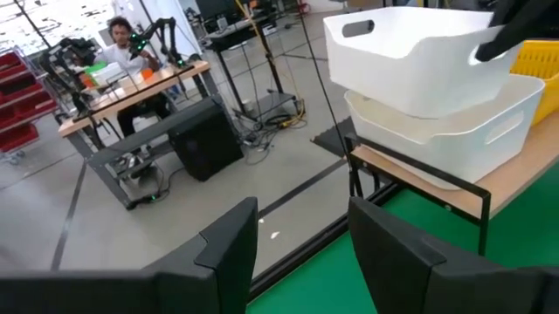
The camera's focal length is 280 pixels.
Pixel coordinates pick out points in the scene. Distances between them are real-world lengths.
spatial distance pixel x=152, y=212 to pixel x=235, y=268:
2.62 m.
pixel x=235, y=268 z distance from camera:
0.07 m.
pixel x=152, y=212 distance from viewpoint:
2.41 m.
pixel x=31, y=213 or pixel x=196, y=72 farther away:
Pixel x=31, y=213.
